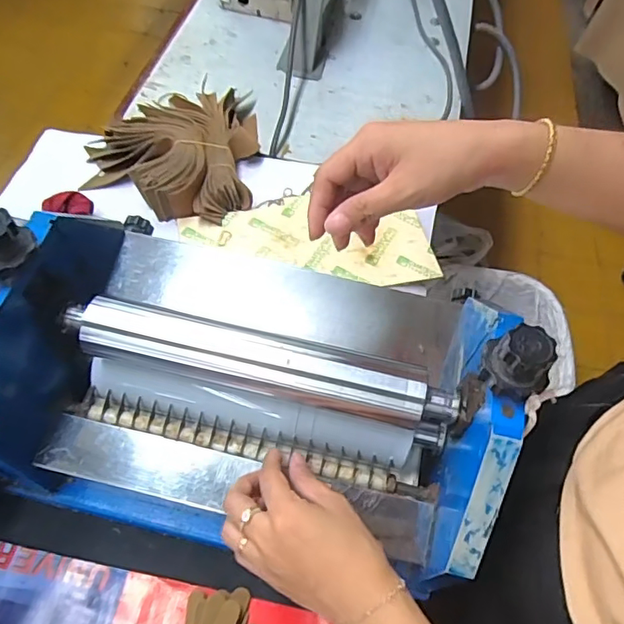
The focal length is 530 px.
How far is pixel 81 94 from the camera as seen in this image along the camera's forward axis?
6.640ft

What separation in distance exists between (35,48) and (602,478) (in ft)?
8.06

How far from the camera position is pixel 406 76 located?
0.89 m

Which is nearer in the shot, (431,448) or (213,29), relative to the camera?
(431,448)

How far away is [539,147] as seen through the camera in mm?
325

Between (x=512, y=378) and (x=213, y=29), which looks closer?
(x=512, y=378)

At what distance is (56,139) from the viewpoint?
2.506ft

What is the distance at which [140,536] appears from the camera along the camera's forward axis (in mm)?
489

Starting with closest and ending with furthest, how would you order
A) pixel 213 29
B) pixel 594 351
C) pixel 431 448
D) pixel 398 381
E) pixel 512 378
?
pixel 512 378
pixel 398 381
pixel 431 448
pixel 213 29
pixel 594 351

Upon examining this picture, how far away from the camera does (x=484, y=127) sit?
1.090 feet

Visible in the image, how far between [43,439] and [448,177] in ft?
1.23

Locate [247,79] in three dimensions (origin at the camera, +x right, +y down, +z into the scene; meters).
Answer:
(-0.105, -0.376, 0.850)

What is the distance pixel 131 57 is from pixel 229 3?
1.28m

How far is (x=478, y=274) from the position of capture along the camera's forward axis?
1163 mm

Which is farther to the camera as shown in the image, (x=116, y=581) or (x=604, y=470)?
(x=116, y=581)

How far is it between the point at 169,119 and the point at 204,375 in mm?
460

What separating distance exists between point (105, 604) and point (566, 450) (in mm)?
412

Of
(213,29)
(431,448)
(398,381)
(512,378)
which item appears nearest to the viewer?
(512,378)

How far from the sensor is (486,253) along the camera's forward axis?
1.42 m

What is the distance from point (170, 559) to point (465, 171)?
1.362 ft

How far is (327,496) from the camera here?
375 mm

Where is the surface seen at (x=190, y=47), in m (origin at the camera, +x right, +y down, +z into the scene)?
(-0.204, -0.444, 0.881)

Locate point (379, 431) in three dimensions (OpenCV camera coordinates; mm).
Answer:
(54, 96, 422)
